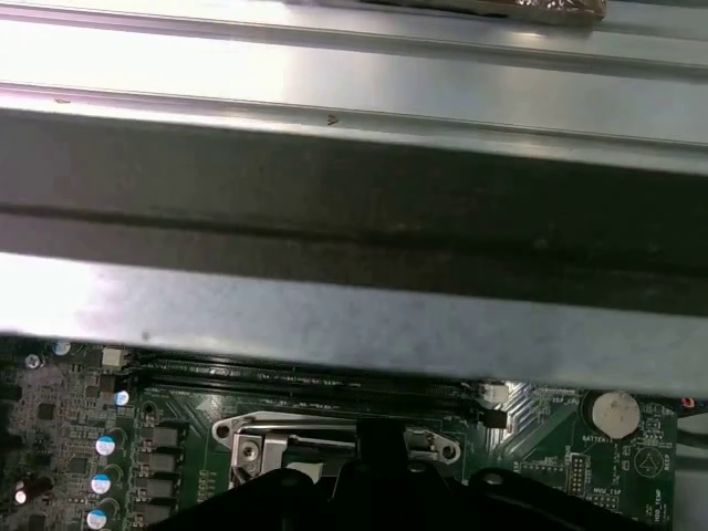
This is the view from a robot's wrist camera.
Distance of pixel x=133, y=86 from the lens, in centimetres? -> 21.4
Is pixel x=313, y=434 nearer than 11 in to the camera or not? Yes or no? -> yes
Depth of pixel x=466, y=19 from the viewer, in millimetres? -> 217
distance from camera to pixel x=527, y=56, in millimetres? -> 217
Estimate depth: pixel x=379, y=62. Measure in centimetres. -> 21.6
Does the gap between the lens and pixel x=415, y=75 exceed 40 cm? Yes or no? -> no
